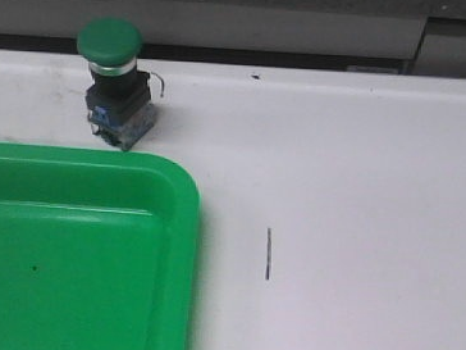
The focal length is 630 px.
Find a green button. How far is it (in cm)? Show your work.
Pixel: (110, 41)
Edges: (77, 42), (141, 42)
Span in pixels = 141 − 77 = 64 px
Real span ≈ 3.7 cm
Depth = focal length × real span / span in pixels = 630 × 3.7 / 64 = 36.4 cm
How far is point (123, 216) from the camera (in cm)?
38.9
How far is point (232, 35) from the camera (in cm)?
46.2
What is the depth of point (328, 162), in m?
0.42
